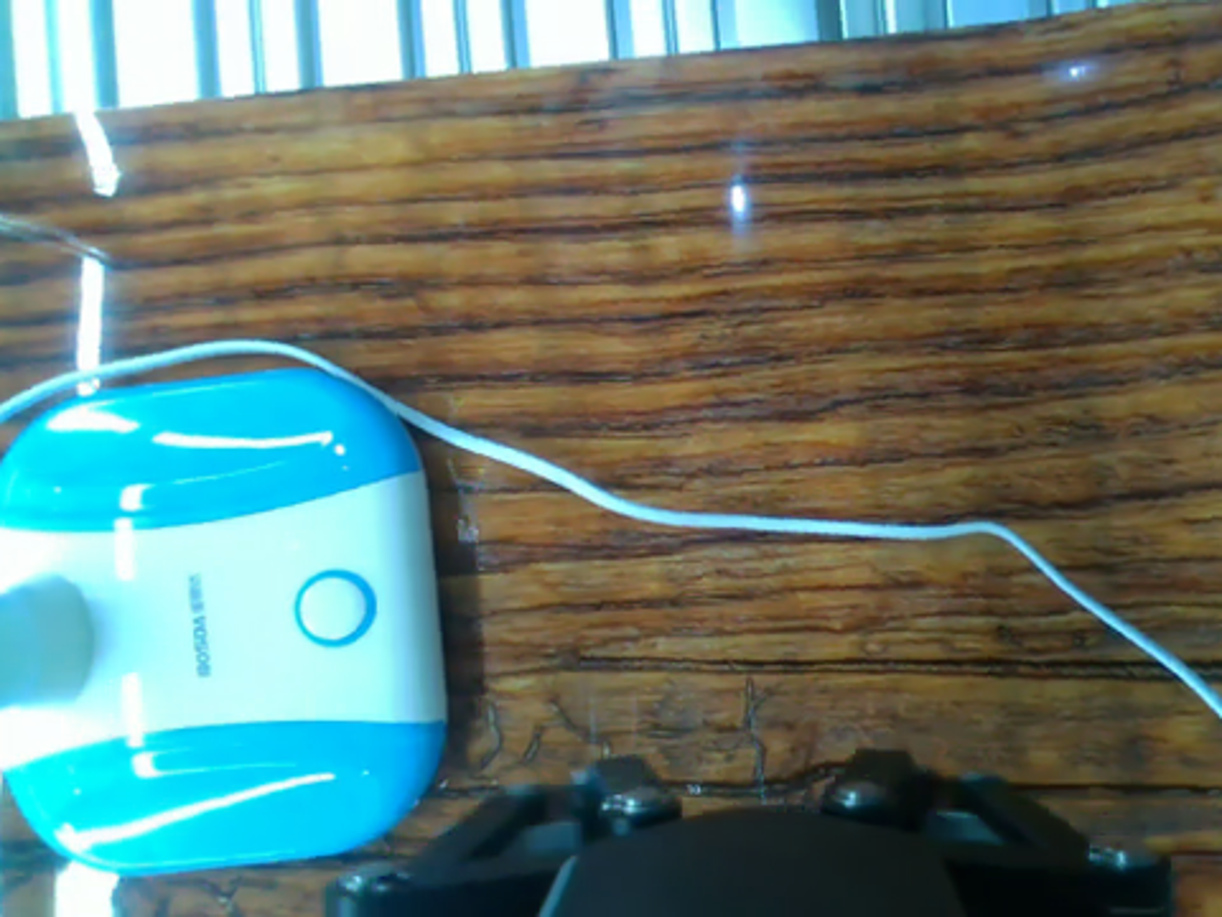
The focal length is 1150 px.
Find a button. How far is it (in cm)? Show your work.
Pixel: (337, 594)
Edges: (296, 608), (372, 608)
Span in the image = 372 - 296 = 76 px
Physical span ≈ 2.5 cm
Distance from the camera = focal length * physical span / span in the image = 1150 * 2.5 / 76 = 37.8 cm
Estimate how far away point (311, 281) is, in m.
0.430
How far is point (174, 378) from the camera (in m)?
0.428
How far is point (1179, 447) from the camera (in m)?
0.413
